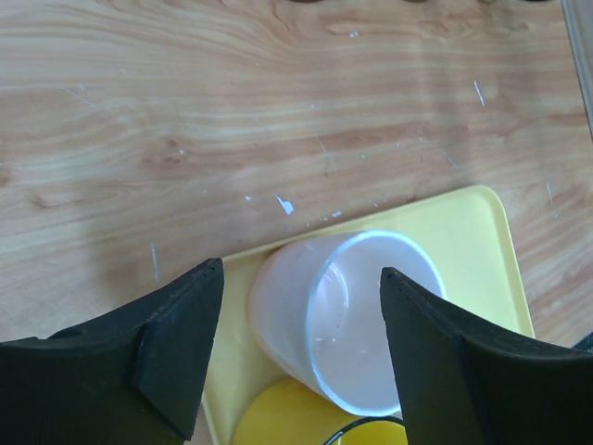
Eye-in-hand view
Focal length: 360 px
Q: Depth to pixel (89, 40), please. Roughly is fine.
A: I'd say 0.21 m.
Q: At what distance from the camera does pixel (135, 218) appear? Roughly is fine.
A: Estimated at 0.21 m.
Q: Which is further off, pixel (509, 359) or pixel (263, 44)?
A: I think pixel (263, 44).
